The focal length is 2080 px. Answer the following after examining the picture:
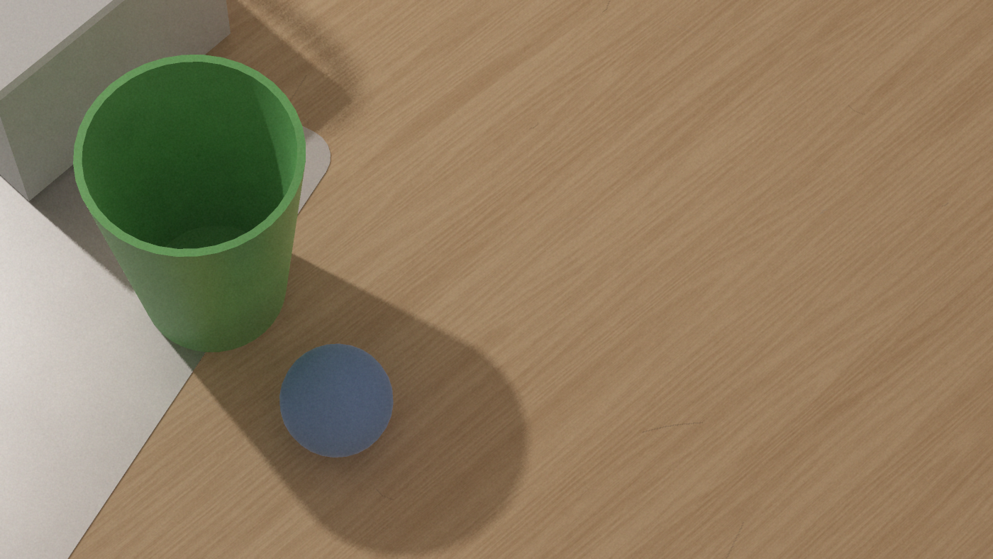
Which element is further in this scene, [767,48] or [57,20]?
[767,48]

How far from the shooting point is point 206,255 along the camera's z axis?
0.712 m

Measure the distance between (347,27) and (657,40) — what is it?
132 mm

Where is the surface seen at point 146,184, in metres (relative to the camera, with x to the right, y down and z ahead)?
(-0.133, -0.036, 0.791)

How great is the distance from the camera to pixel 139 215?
798 millimetres

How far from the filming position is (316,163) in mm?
853

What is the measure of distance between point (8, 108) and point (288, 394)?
15.0 centimetres

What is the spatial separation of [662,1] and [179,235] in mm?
232

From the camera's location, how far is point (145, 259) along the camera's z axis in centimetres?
72.2

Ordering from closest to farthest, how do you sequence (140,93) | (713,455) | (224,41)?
(140,93) < (713,455) < (224,41)

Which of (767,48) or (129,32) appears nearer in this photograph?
(129,32)

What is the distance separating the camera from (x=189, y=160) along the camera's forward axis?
2.608 feet

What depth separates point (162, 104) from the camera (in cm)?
76.2

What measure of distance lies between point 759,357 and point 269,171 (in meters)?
0.206

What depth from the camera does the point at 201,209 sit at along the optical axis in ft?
2.701

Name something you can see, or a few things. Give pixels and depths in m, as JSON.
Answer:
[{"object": "cup", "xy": [194, 190], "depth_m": 0.812}]

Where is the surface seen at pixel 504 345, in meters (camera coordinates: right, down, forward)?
(0.003, 0.026, 0.822)

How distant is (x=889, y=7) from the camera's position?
0.899m
